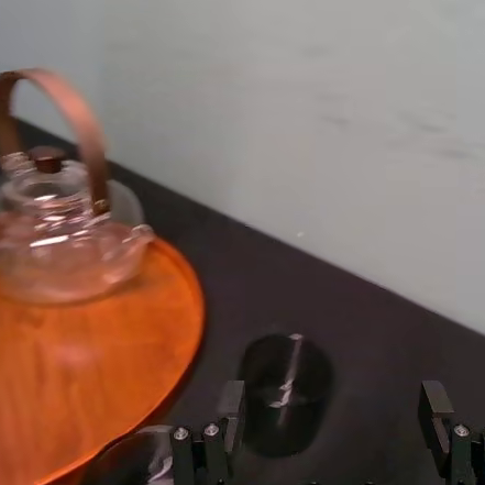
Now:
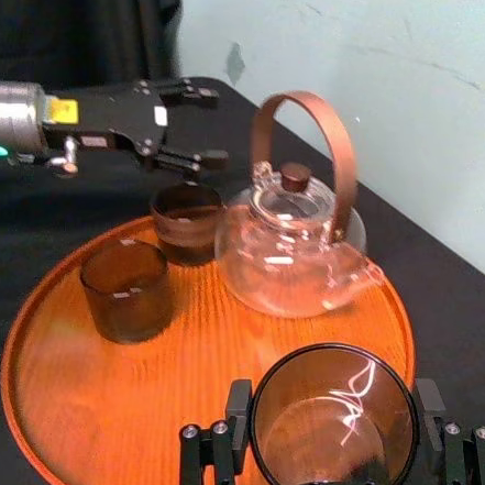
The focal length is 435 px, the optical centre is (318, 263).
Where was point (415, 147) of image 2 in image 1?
[187, 134]
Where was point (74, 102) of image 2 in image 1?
out of view
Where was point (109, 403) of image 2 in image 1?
out of view
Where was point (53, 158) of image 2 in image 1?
out of view
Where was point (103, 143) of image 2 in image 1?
out of view
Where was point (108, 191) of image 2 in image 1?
out of view
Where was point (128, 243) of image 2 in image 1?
out of view
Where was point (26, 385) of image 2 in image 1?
out of view
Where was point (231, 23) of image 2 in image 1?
out of view
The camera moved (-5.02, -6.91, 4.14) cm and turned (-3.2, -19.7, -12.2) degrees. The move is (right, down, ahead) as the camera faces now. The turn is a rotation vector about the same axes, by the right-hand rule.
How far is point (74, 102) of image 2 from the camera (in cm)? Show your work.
In image 1: out of view, so can't triangulate
Depth by eye ≈ 36.8 cm
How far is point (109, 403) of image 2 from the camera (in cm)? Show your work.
In image 1: out of view, so can't triangulate
Depth by eye ≈ 31.8 cm
